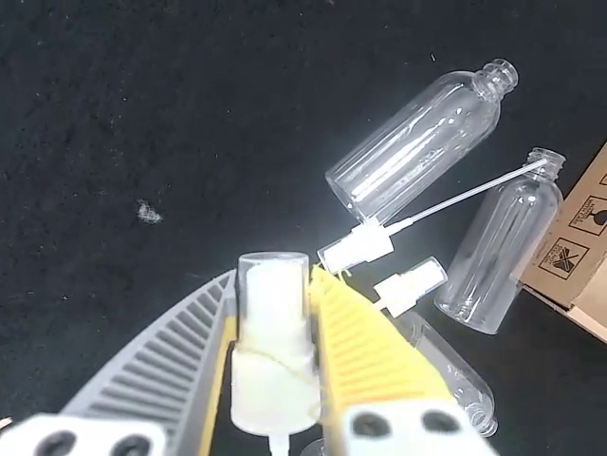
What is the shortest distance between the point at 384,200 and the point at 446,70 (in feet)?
0.295

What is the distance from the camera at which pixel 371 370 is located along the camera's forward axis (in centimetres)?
9.1

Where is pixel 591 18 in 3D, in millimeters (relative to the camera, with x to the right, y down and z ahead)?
(178, -122, 255)

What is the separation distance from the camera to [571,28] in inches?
10.02

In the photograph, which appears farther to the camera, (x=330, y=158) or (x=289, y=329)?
(x=330, y=158)

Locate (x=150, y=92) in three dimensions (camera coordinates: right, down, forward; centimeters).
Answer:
(-7.4, -6.8, 22.6)

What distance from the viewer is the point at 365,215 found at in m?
0.221

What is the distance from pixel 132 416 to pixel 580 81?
302 millimetres

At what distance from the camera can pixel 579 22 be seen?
25.4 cm

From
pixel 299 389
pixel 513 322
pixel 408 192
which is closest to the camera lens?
pixel 299 389

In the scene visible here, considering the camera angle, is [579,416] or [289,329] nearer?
[289,329]

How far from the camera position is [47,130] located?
0.223m

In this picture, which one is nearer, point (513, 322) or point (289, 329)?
point (289, 329)

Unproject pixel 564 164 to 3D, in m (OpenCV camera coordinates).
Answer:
(0.174, -0.037, 0.276)

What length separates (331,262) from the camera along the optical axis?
254mm

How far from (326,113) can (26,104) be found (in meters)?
0.156

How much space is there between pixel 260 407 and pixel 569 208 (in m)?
0.256

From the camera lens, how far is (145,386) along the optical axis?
8.4 cm

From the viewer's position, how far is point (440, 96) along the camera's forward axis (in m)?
0.224

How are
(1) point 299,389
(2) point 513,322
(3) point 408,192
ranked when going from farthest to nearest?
(2) point 513,322
(3) point 408,192
(1) point 299,389

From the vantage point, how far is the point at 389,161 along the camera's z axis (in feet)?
0.723

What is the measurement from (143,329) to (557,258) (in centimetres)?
25.6

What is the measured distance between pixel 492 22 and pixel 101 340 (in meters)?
0.291
